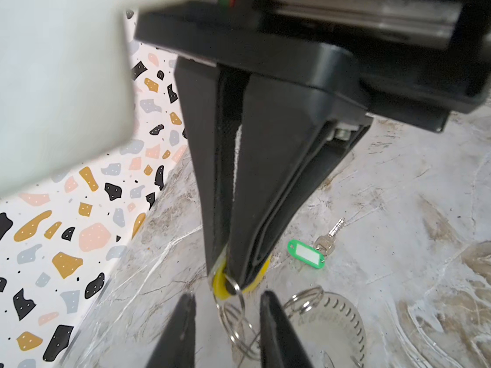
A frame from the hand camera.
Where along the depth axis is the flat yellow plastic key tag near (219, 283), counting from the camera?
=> About 10.7 cm
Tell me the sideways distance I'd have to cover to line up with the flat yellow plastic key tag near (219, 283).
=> Left: 0.1 cm
